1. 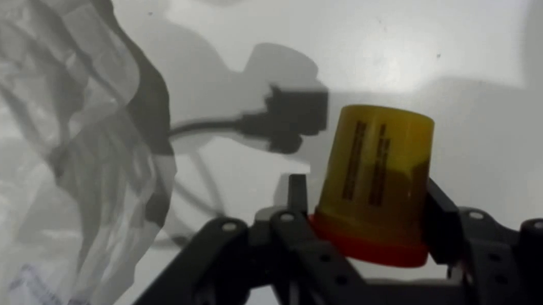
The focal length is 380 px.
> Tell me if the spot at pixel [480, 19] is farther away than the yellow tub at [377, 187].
yes
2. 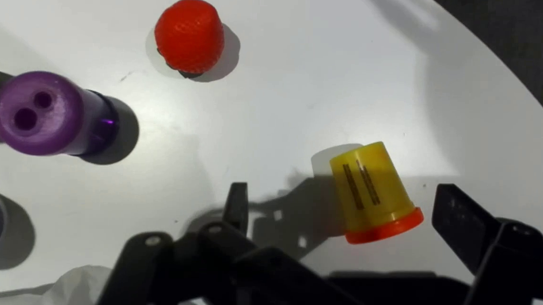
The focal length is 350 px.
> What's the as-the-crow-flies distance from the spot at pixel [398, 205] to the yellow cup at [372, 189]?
around 1.8 cm
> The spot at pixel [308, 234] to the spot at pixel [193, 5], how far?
around 17.0 cm
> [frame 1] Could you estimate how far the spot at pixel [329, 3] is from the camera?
around 22.2 cm
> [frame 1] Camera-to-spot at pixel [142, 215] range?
around 24.0 cm
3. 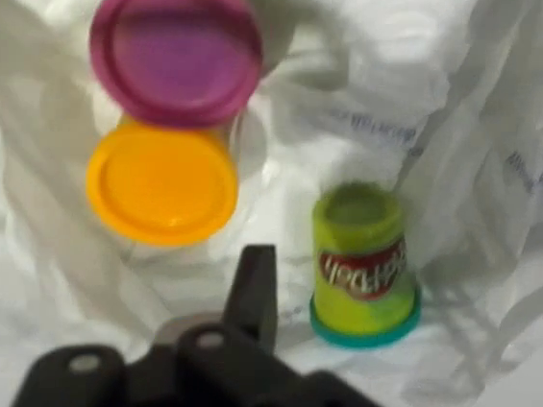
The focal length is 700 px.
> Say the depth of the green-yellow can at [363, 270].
around 29.4 cm
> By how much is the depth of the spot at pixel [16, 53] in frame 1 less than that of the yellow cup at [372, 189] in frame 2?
4.3 cm
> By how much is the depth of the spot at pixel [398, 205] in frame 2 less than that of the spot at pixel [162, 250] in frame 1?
7.7 cm
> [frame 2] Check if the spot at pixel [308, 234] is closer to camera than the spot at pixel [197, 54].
no
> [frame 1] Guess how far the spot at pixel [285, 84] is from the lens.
around 24.1 cm
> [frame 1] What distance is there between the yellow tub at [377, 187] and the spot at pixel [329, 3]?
around 13.3 cm
